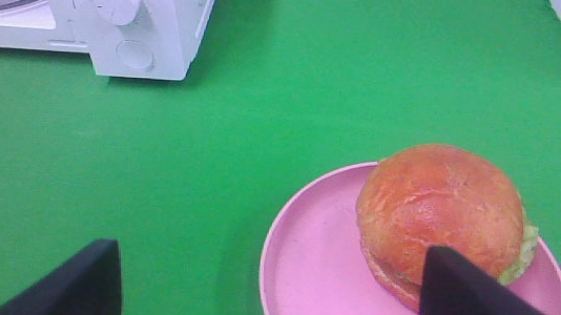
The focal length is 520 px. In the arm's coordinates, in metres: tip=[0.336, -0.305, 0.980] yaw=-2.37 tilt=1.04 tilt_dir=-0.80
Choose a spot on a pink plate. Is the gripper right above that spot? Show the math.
Pink plate: at (317, 299)
Where the gripper would land: below the image
Gap right in the image: about 0.040 m
Gap up in the image: about 0.100 m
Image right, in the arm's axes = (cos(yaw), sin(yaw)) = (cos(-2.37), sin(-2.37)) = (-0.717, -0.697)
Image up, in the arm's axes = (-sin(yaw), cos(yaw)) = (0.697, -0.717)
Move = gap right * image right + gap up * image up = 0.040 * (-0.717, -0.697) + 0.100 * (0.697, -0.717) = (0.041, -0.100) m
Target = tip + move = (0.336, -0.305) + (0.041, -0.100) = (0.377, -0.405) m
Distance to move = sqrt(0.041^2 + (-0.100)^2) = 0.108 m
Lined up (within 0.02 m)? 0.108 >= 0.02, so no
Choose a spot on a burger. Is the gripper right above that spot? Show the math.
Burger: at (442, 214)
Where the gripper would land: below the image
Gap right in the image: about 0.107 m
Gap up in the image: about 0.115 m
Image right, in the arm's axes = (cos(yaw), sin(yaw)) = (cos(-2.37), sin(-2.37)) = (-0.717, -0.697)
Image up, in the arm's axes = (-sin(yaw), cos(yaw)) = (0.697, -0.717)
Move = gap right * image right + gap up * image up = 0.107 * (-0.717, -0.697) + 0.115 * (0.697, -0.717) = (0.003, -0.157) m
Target = tip + move = (0.336, -0.305) + (0.003, -0.157) = (0.339, -0.462) m
Distance to move = sqrt(0.003^2 + (-0.157)^2) = 0.157 m
Lined up (within 0.02 m)? 0.157 >= 0.02, so no
